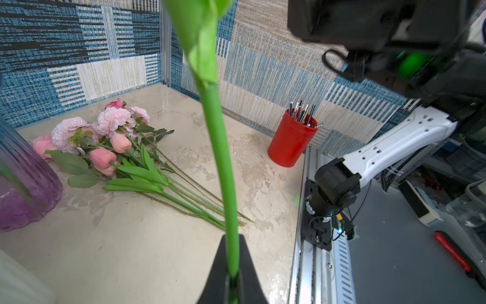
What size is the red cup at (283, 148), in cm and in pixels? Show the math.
Physical span ≈ 15.1 cm
Opposite edges: (275, 162), (300, 123)
Span in the image = √((300 - 275)² + (162 - 123)²) = 46 px
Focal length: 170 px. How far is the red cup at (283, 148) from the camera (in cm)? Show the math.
Distance from the camera = focal length · physical span / span in the image = 170 · 15.1 / 46 = 55.8 cm
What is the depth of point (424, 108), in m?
0.365
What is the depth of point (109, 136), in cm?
40.9
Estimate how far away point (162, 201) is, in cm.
38.0
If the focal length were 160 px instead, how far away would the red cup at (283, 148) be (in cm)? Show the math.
Distance from the camera = focal length · physical span / span in the image = 160 · 15.1 / 46 = 52.5 cm
